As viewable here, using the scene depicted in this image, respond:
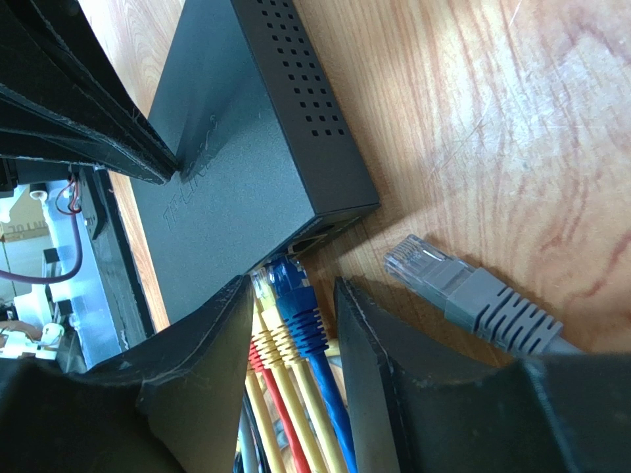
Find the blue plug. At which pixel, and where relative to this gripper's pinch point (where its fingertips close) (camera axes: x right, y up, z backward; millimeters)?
(297, 291), offset (0, -2, 6)

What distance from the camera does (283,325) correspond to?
0.150 m

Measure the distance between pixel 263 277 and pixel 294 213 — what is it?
0.040 metres

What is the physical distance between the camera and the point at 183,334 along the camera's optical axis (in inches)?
3.55

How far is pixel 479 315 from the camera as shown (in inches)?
3.86

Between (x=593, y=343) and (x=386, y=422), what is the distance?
5.2 centimetres

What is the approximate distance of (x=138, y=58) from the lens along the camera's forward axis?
27.3 centimetres

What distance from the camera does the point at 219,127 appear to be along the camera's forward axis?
148 mm

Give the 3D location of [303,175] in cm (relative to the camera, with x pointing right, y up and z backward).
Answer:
(-0.3, 1.7, -11.6)

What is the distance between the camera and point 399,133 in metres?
0.121

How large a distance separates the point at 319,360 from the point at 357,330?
4.4 cm

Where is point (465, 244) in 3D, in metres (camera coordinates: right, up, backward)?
(0.039, -0.002, -0.112)

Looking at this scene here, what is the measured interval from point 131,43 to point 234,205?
0.202 meters

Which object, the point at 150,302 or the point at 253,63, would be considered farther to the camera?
the point at 150,302

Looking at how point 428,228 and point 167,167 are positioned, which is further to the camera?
point 167,167

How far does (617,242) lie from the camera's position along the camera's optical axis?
8.5 centimetres

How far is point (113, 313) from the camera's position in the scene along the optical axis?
48.6 cm

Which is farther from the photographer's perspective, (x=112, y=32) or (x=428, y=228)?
(x=112, y=32)

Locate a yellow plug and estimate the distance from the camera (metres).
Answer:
(264,293), 0.153 metres
